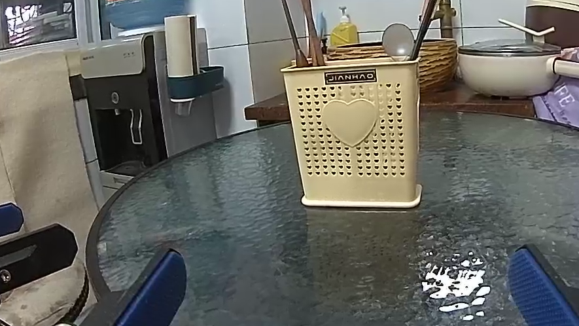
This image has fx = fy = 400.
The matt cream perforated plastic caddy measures 13 cm across.
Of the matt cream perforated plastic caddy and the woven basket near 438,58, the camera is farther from the woven basket.
